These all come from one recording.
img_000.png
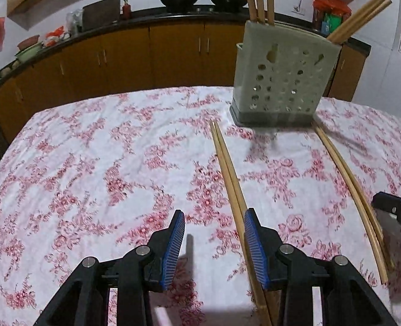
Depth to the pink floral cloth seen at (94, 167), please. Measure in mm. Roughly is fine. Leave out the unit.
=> 203
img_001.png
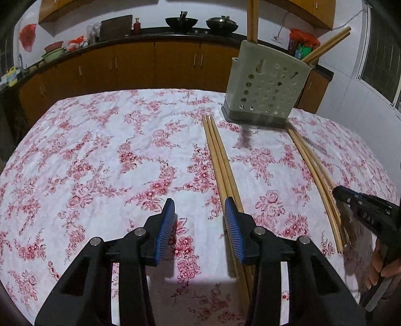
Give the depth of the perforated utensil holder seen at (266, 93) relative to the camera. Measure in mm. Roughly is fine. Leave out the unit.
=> 223
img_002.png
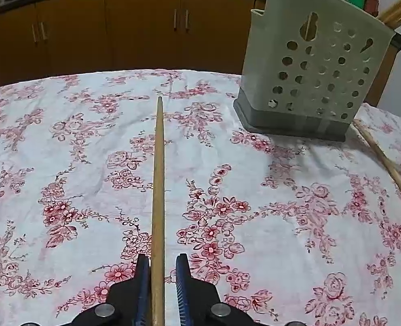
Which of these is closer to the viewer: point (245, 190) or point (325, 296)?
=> point (325, 296)
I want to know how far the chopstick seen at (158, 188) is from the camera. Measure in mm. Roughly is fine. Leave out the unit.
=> 154
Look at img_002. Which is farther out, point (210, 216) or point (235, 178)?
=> point (235, 178)
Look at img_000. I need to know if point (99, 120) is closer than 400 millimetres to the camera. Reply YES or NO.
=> YES.
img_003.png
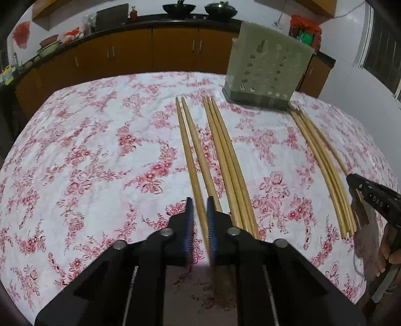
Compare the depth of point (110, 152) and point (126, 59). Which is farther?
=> point (126, 59)
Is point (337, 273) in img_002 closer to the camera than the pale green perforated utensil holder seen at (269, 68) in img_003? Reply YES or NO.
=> YES.
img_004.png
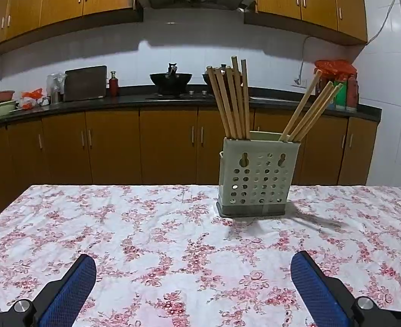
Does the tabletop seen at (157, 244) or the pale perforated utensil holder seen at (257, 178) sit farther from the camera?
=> pale perforated utensil holder
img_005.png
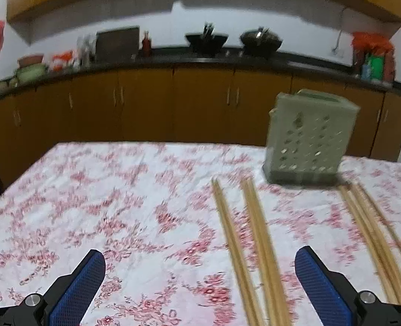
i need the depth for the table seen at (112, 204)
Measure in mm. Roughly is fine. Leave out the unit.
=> 305
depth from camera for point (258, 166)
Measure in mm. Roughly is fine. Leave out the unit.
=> 408
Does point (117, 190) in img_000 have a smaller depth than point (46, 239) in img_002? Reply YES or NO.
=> NO.
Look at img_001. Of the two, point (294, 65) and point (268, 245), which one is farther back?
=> point (294, 65)
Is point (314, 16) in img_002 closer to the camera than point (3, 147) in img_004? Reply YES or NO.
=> YES.
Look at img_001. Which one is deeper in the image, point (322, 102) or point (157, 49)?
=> point (322, 102)
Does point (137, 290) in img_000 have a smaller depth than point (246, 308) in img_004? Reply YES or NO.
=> YES.
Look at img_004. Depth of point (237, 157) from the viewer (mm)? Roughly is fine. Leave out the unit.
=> 380
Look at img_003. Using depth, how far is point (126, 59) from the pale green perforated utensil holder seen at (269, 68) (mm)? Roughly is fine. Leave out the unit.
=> 1368
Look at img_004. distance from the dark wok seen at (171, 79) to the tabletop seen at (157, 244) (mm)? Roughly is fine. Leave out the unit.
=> 1461
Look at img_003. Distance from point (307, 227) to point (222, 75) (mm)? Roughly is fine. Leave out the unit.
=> 350
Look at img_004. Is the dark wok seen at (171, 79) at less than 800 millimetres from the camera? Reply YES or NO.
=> NO.
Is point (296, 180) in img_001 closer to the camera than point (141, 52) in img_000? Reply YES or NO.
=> YES.
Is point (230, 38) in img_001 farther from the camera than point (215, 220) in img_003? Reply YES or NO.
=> YES.
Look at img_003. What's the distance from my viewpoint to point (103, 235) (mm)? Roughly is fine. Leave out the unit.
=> 104
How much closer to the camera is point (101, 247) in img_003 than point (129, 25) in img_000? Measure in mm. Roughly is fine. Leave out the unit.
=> 871
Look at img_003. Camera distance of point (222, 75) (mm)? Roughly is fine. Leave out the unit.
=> 329
